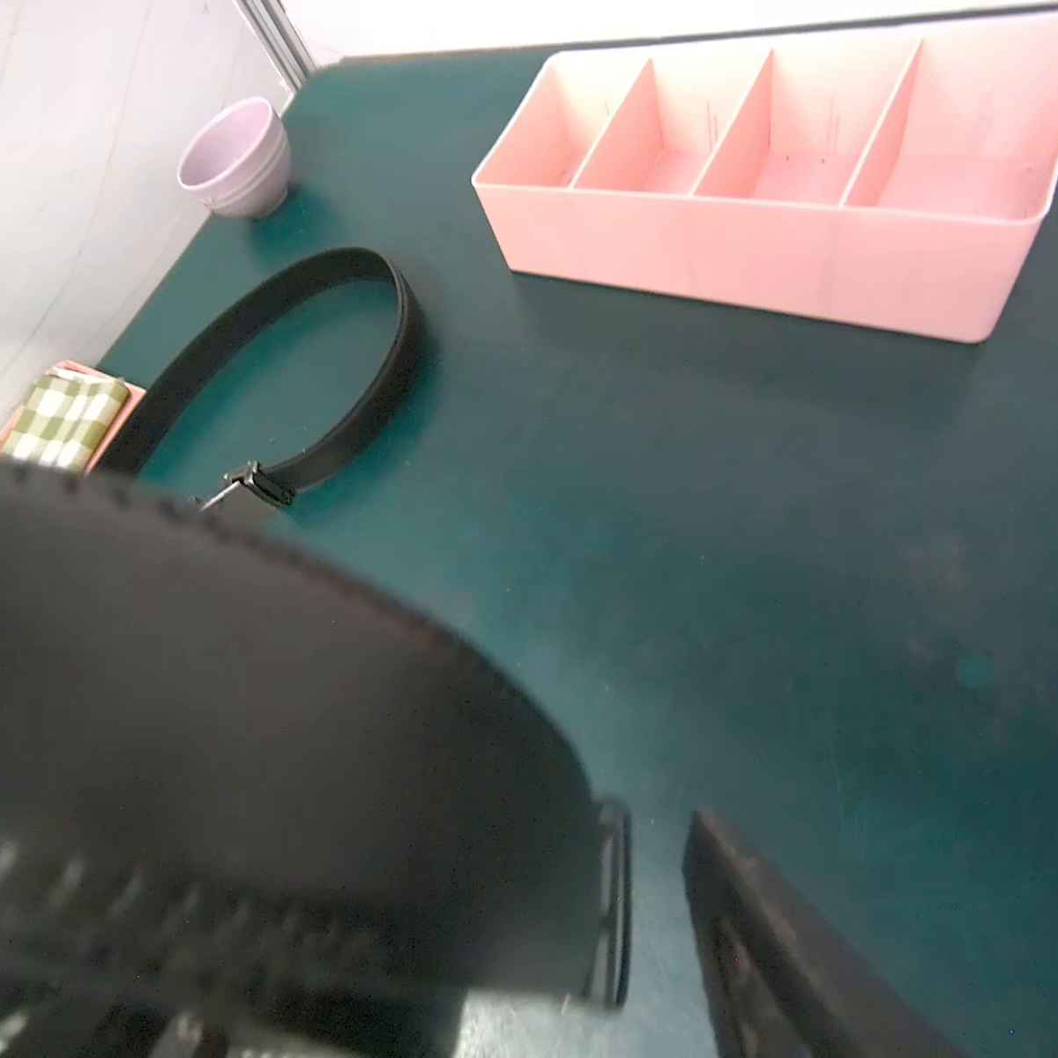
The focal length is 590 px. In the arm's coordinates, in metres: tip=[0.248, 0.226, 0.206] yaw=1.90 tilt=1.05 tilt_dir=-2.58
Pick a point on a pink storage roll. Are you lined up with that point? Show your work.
Pink storage roll: pixel (789, 264)
Going straight down, the gripper lands at: (634, 889)
Error right in the picture ≈ 0.126 m
Error up in the picture ≈ 0.268 m
Picture right, in the arm's axes = (cos(yaw), sin(yaw)) = (cos(1.90), sin(1.90)) = (-0.323, 0.946)
Picture up, in the arm's axes = (-sin(yaw), cos(yaw)) = (-0.946, -0.323)
Move = error right × picture right + error up × picture up = 0.126 × (-0.323, 0.946) + 0.268 × (-0.946, -0.323) = (-0.294, 0.033) m
Goal = tip + move = (0.248, 0.226) + (-0.294, 0.033) = (-0.046, 0.259) m
Distance to move = √((-0.294)² + 0.033²) = 0.296 m
Lined up (within 0.02 m)? 0.296 ≥ 0.02, so no
